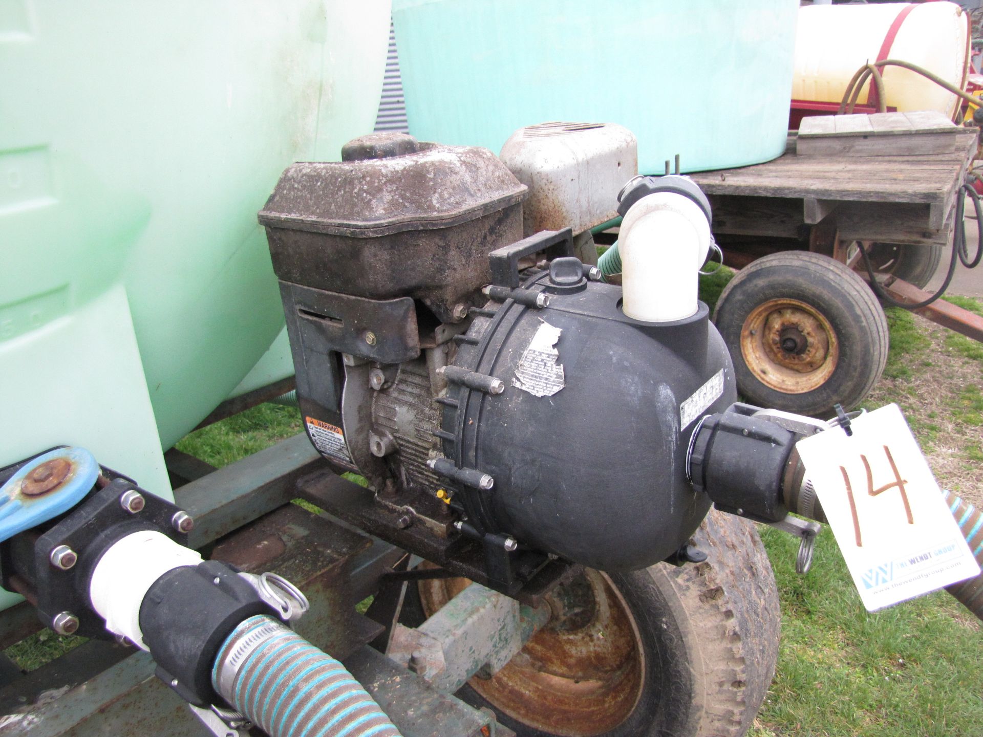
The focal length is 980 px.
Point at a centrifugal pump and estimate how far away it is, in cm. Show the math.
Position in the image: (499, 353)
Endpoints: (279, 188), (708, 506)
Span in the image = sqrt((708 - 279)^2 + (506 - 188)^2) = 534 px
Actual span: about 46.6 cm
Depth = focal length * actual span / span in the image = 980 * 46.6 / 534 = 85.5 cm
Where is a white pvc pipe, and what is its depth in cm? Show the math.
Position in the image: (663, 257)
Endpoints: (655, 321), (669, 192)
Span in the image = sqrt((669 - 655)^2 + (321 - 192)^2) = 130 px
Actual span: about 10.1 cm
Depth = focal length * actual span / span in the image = 980 * 10.1 / 130 = 76.1 cm
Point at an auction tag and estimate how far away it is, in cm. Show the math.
Position in the image: (887, 510)
Endpoints: (839, 428), (928, 590)
Span in the image = sqrt((928 - 839)^2 + (590 - 428)^2) = 185 px
Actual span: about 13.3 cm
Depth = focal length * actual span / span in the image = 980 * 13.3 / 185 = 70.5 cm
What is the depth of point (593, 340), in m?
0.794
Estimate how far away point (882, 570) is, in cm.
69.2
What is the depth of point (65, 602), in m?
0.780
